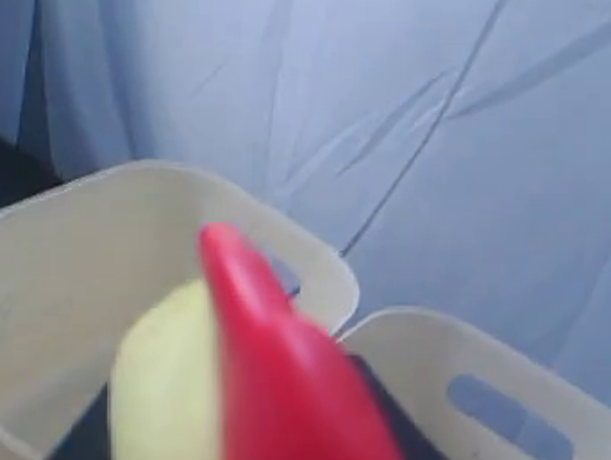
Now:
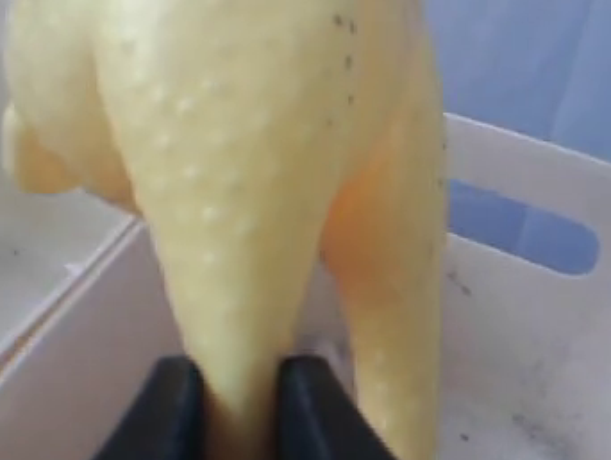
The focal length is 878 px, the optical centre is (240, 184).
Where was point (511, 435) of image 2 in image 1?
out of view
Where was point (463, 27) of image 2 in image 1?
[499, 289]
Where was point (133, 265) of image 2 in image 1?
hidden
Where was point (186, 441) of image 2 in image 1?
on the gripper
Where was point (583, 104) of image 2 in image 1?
[571, 364]
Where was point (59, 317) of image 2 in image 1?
hidden
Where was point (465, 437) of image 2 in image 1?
out of view
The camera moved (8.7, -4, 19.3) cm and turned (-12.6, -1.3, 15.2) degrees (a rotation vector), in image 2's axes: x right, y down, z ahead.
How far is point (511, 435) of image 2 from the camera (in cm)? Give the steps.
In image 1: out of view, so can't triangulate
Estimated depth ~ 37.1 cm
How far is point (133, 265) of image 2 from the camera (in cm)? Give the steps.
In image 1: hidden, so can't triangulate
Estimated depth ~ 26.3 cm
